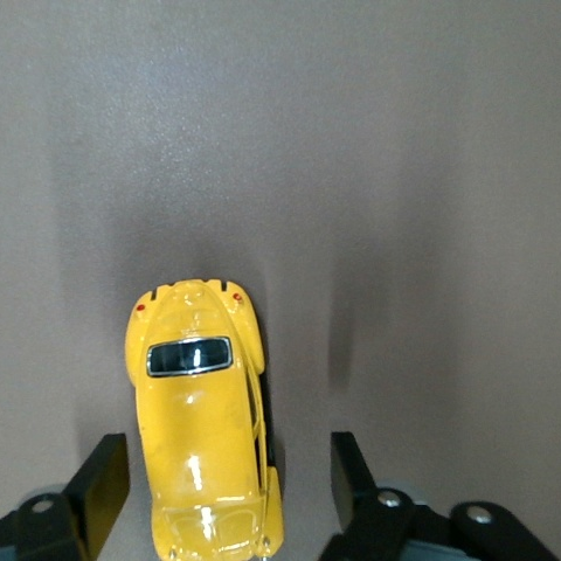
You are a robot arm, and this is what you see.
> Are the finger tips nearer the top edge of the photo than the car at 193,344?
no
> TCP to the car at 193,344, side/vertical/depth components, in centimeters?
left by 1.1, then up by 4.1, then back by 1.1
